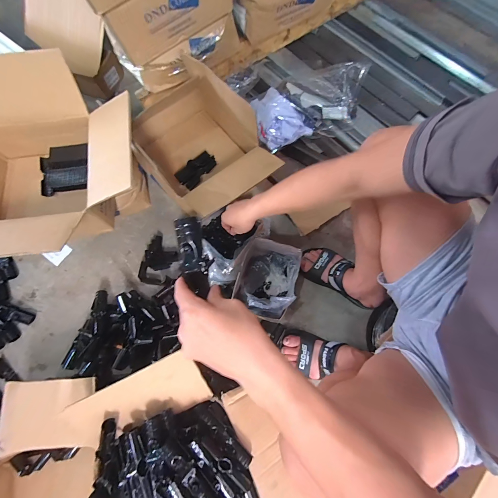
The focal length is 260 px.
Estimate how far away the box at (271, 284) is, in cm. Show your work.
Edges: (276, 242), (258, 316)
Real size ≈ 21.6 cm
Size in pixels = √((276 - 258)² + (316 - 242)²) = 76 px
Depth = focal length × real size / size in pixels = 260 × 21.6 / 76 = 73.9 cm
